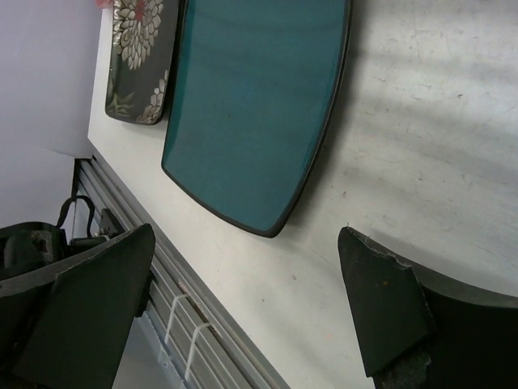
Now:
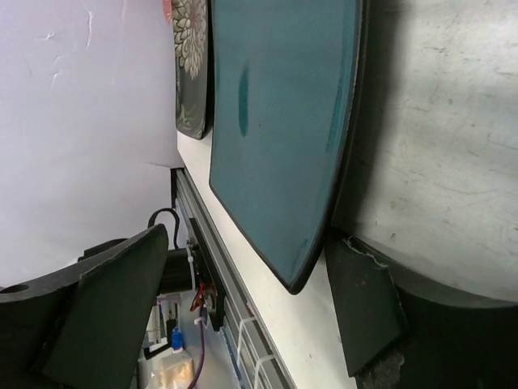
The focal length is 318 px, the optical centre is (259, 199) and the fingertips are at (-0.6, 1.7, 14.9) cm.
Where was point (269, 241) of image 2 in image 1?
[237, 207]
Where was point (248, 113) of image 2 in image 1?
[215, 105]
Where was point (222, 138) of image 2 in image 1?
[182, 124]
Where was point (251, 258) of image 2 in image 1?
[198, 233]
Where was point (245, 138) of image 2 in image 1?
[210, 126]
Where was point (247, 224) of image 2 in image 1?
[208, 198]
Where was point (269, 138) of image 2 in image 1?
[242, 127]
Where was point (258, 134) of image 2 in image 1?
[227, 123]
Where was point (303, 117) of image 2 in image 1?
[281, 112]
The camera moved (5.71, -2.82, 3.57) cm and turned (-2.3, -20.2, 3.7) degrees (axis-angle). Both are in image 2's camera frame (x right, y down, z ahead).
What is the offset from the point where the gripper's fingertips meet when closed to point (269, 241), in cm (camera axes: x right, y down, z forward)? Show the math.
Same point in image 1: (237, 207)
Lens distortion: small
With the camera's turn undone = (237, 207) rotated by (2.3, 20.2, -3.7) degrees = (352, 192)
Shift in x = 352 − 269 = 83 px
Pixels from centre = 352 − 259 = 93 px
Depth = (focal length × move right − pixels from centre × move ahead) ÷ shift = (318 × 5.71 − 93 × 3.57) ÷ 83 = (1815.78 − 332.01) ÷ 83 = 1483.77 ÷ 83 = 17.9 cm
Right of the camera = (x − centre x) × depth ÷ focal length = (269 − 259) × 17.9 ÷ 318 = 0.6 cm
Down from the camera = (y − centre y) × depth ÷ focal length = (241 − 199) × 17.9 ÷ 318 = 2.4 cm
From the fingertips = (right, down, depth) − fingertips = (0.6, 2.4, 17.9) − (-0.6, 1.7, 14.9) = (1.2, 0.7, 3.0) cm
Between the fingers? no
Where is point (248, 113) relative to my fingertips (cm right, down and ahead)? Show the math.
Same point in image 1: (215, 105)
Lens distortion: small
With the camera's turn undone = (215, 105) rotated by (2.3, 20.2, -3.7) degrees = (322, 89)
Shift in x = 322 − 248 = 74 px
Pixels from centre = 322 − 259 = 63 px
Depth = (focal length × move right − pixels from centre × move ahead) ÷ shift = (318 × 5.71 − 63 × 3.57) ÷ 74 = (1815.78 − 224.91) ÷ 74 = 1590.87 ÷ 74 = 21.5 cm
Right of the camera = (x − centre x) × depth ÷ focal length = (248 − 259) × 21.5 ÷ 318 = -0.7 cm
Down from the camera = (y − centre y) × depth ÷ focal length = (113 − 199) × 21.5 ÷ 318 = -5.8 cm
From the fingertips = (right, down, depth) − fingertips = (-0.7, -5.8, 21.5) − (-0.6, 1.7, 14.9) = (-0.1, -7.5, 6.6) cm
Between the fingers? no
